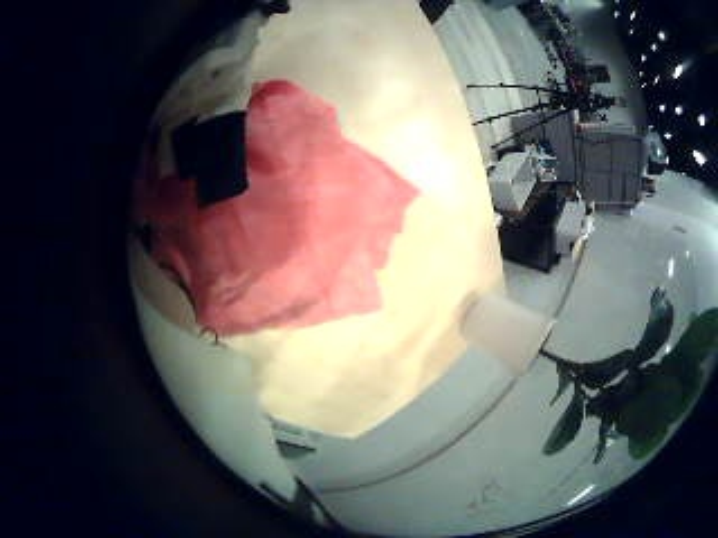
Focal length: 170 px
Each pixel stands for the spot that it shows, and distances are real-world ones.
**Calculate the distance from the spot at (454, 95) to the spot at (335, 375).**
60.5 cm.

**what is distance of the spot at (577, 227) to the camera**
83.1 cm.

**Let me know the depth of the spot at (346, 370).**
25.4 cm.

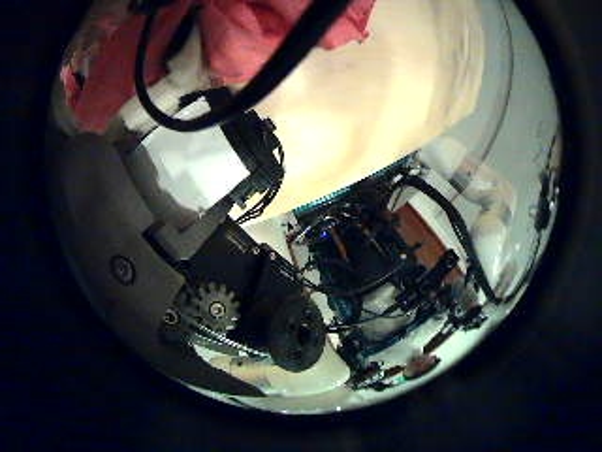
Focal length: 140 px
**Calculate the distance from the spot at (373, 121) to the spot at (345, 98).**
4.9 cm.

**what is distance of the spot at (367, 95) to the camera**
11.8 cm.

**Let me know the depth of the spot at (377, 168).**
19.9 cm.

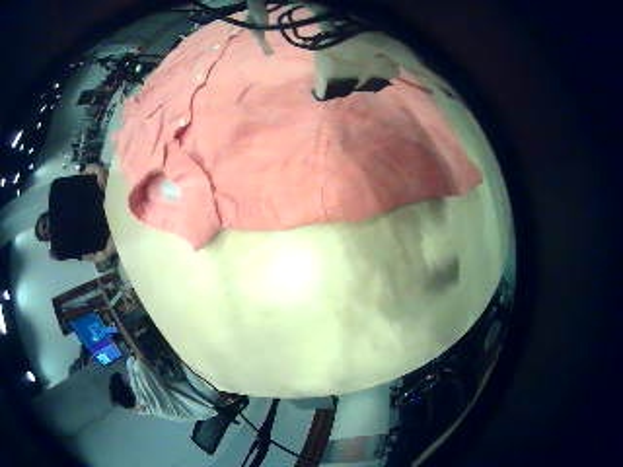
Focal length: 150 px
**Calculate the distance from the spot at (226, 203) to the spot at (294, 353).**
19.1 cm.

**what is distance of the spot at (310, 323) to the camera**
13.9 cm.

**Let me know the depth of the spot at (294, 353).**
16.0 cm.

